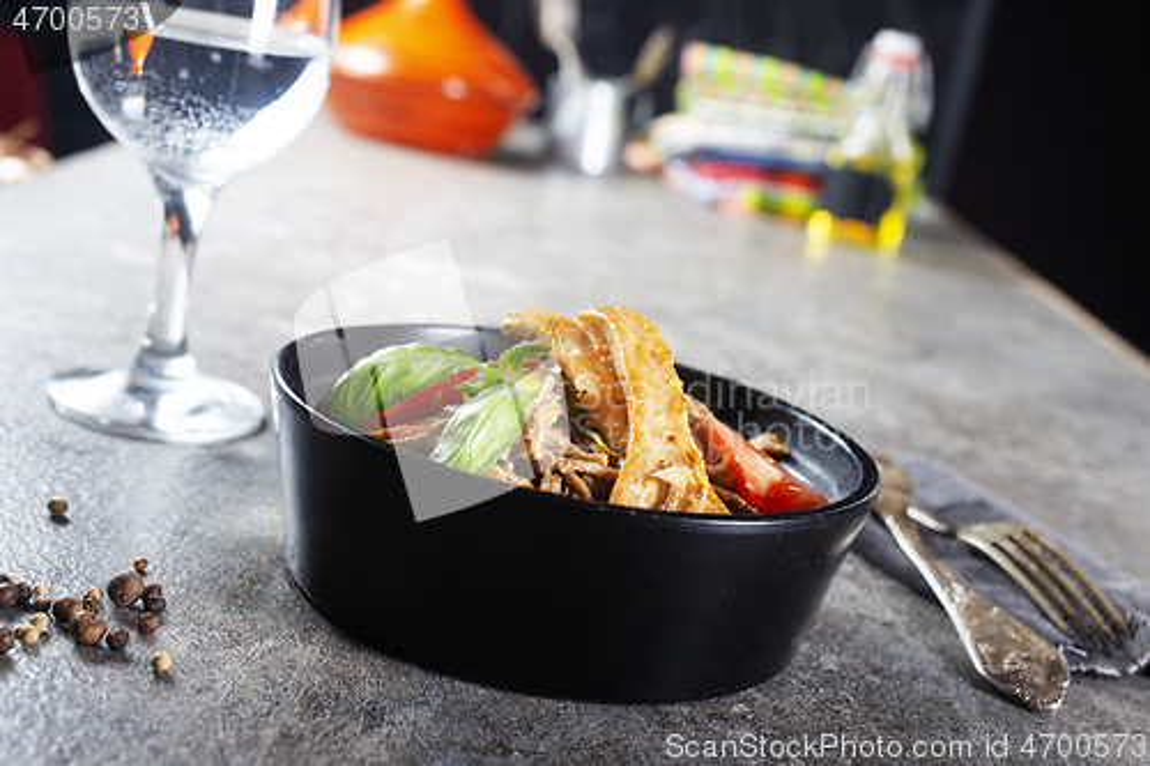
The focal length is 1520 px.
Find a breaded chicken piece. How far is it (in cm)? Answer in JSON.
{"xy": [652, 417], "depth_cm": 39.3}
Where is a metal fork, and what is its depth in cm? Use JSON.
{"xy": [1038, 573], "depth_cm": 48.0}
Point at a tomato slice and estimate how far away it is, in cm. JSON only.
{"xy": [757, 472], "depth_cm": 42.2}
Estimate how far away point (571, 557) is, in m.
0.361
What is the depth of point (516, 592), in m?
0.366
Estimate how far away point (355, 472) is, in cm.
37.1
